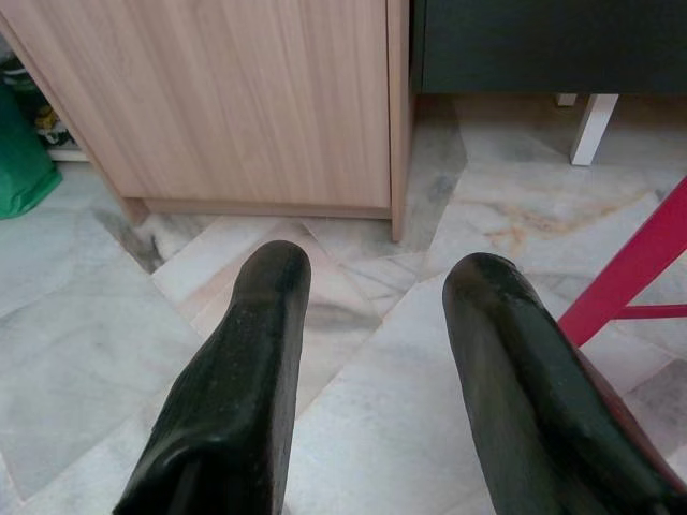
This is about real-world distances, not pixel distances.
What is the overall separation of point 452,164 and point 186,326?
0.668 m

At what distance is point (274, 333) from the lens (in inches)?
2.68

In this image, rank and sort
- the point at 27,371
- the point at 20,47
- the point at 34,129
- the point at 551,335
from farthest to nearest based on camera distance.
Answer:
the point at 34,129 > the point at 27,371 > the point at 20,47 > the point at 551,335

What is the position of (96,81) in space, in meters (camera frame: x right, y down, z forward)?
(-0.395, -0.281, 0.685)

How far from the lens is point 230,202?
852mm

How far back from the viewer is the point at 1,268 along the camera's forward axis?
2.990ft

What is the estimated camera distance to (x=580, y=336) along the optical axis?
541mm

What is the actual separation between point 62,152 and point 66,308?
0.503 meters

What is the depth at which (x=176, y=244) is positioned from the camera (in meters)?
0.911

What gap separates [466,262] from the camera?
0.321ft

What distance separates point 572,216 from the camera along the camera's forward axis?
86.7 cm

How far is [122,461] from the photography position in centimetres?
63.3

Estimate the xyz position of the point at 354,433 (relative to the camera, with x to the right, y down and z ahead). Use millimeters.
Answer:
(13, 255, 629)

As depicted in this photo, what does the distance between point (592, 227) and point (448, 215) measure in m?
0.276

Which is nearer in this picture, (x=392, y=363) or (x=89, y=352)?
(x=392, y=363)

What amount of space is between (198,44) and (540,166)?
29.41 inches

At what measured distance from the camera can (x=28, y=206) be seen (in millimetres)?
1026

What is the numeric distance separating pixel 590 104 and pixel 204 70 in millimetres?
727

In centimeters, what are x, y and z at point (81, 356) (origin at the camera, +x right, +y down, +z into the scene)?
(-46.3, 17.3, 75.8)

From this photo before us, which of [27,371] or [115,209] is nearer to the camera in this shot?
[27,371]

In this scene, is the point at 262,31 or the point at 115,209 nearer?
the point at 262,31

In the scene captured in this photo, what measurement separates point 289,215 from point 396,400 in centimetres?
43.6

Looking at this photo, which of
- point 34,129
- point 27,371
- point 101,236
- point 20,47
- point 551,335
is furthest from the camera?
point 34,129
